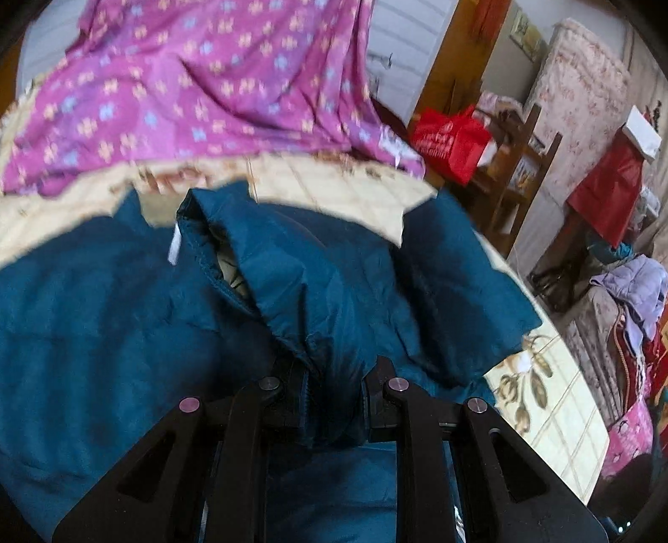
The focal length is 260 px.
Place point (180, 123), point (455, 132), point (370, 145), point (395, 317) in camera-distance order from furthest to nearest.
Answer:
point (455, 132) > point (370, 145) > point (180, 123) > point (395, 317)

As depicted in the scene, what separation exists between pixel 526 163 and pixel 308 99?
3.046 feet

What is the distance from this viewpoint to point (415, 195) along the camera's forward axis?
0.599 metres

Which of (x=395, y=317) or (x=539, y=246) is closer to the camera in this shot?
(x=395, y=317)

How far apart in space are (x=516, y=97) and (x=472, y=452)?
5.651ft

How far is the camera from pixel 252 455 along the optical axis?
48mm

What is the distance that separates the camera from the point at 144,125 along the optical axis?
0.387m

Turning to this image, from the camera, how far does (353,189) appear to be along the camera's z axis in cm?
50.4

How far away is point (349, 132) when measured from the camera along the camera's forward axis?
0.720 m

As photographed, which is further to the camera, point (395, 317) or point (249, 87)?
point (249, 87)

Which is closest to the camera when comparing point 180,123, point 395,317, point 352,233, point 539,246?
point 395,317

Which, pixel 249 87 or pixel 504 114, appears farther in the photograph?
pixel 504 114

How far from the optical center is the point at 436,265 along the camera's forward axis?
0.850 ft

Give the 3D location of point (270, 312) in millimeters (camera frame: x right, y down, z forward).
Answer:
(-21, 14, 85)

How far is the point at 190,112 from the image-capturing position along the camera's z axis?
1.644 ft

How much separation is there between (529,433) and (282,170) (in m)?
0.600

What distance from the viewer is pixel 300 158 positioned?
576 millimetres

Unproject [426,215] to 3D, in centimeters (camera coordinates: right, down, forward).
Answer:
(10.5, -6.4, 27.8)

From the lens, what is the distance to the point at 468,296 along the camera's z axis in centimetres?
23.1

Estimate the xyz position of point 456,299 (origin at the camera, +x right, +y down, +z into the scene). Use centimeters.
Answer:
(12.2, 2.8, 23.7)

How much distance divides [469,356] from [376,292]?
0.131 metres

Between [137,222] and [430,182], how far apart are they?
3.144 ft

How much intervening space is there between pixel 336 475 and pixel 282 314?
0.144m
